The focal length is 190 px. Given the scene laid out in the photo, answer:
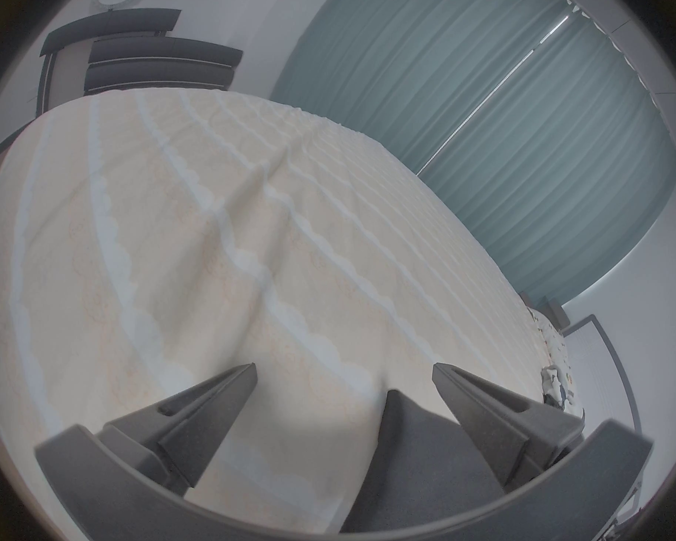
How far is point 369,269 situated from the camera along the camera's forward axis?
194mm

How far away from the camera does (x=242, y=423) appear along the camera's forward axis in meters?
0.070

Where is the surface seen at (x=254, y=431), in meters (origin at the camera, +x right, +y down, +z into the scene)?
(-0.040, 0.077, 0.071)

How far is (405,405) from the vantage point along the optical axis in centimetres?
10.5

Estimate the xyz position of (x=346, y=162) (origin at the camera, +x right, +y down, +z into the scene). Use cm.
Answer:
(1.7, -22.8, 37.5)

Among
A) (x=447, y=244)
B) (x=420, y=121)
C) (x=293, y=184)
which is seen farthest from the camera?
(x=420, y=121)

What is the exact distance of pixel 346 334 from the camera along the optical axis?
0.440 feet

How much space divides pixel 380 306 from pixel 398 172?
720 millimetres

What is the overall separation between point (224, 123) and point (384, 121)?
1.437 m

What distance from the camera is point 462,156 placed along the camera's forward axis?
1.077 metres

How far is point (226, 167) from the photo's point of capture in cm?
16.1

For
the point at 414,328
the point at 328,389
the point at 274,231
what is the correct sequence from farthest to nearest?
the point at 414,328 → the point at 274,231 → the point at 328,389

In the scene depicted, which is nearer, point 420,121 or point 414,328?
point 414,328

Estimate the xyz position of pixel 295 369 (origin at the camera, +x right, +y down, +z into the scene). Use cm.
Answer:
(-2.5, 5.7, 10.2)

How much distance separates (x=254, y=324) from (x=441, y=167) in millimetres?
1549

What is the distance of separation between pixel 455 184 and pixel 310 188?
55.59 inches

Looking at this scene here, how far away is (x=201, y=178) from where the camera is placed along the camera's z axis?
137 millimetres

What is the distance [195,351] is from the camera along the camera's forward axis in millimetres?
76

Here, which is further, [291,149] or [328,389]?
[291,149]

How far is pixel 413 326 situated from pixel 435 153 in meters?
1.466

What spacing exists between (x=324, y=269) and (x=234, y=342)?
9.1cm

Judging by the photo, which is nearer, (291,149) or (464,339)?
(464,339)

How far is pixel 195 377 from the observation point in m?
0.069
